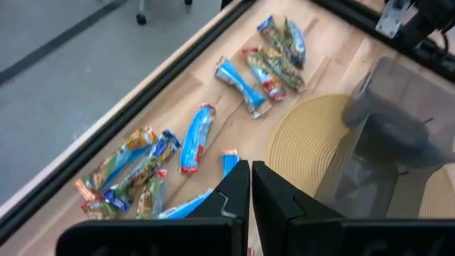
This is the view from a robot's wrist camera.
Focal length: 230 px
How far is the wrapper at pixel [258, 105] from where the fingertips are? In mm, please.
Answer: 324
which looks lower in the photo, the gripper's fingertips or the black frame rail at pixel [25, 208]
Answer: the black frame rail at pixel [25, 208]
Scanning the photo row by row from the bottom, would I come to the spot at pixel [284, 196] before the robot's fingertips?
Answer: yes
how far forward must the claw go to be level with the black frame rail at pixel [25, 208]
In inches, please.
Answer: 6.0
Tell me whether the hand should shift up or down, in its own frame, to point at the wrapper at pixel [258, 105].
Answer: down
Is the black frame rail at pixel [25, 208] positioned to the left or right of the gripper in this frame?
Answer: left
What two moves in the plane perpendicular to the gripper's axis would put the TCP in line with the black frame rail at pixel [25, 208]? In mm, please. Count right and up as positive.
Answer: -284, -148
